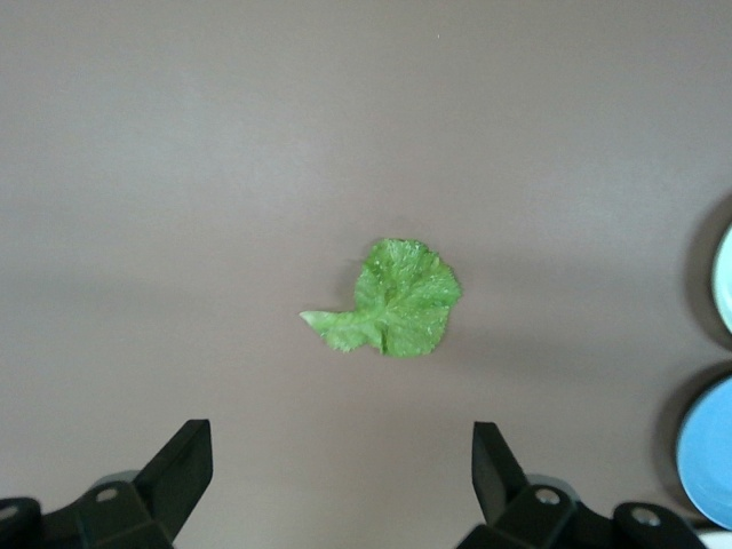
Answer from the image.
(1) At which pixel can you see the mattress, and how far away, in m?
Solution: Can't see any mattress
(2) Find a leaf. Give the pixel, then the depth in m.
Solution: [395, 300], 0.479 m
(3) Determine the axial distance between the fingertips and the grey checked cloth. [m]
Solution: Not found
